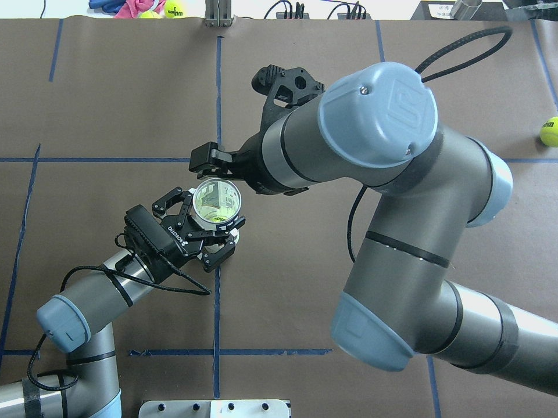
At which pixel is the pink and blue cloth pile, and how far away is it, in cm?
(121, 8), 116.0 cm
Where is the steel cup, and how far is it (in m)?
(462, 10), 1.078 m
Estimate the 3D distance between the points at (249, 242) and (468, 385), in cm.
47.7
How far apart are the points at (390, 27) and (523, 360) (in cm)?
90.1
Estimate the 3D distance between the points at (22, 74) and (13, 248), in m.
0.433
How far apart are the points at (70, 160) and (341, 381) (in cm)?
71.1
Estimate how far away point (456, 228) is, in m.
0.347
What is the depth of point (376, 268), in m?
0.352
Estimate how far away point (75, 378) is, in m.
0.607
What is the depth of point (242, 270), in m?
0.817
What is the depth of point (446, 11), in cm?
110.0
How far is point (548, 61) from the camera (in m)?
1.004
